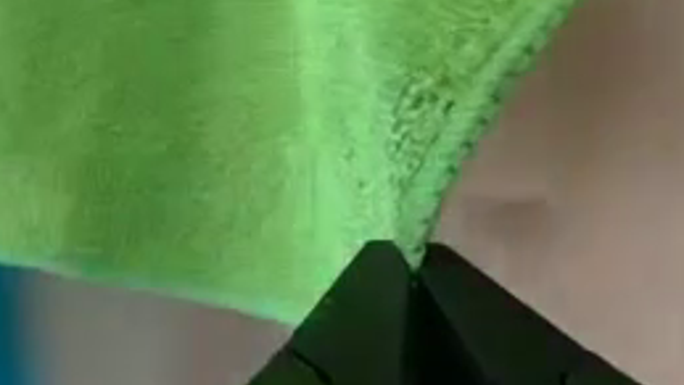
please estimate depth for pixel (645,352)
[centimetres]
23.9 centimetres or so.
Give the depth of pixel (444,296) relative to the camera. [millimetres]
89 millimetres or so.
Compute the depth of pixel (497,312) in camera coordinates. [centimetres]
Around 8.5 centimetres.
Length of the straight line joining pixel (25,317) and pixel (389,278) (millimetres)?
Best guess: 213 millimetres.
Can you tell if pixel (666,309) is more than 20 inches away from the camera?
no
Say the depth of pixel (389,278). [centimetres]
Approximately 9.4 centimetres.
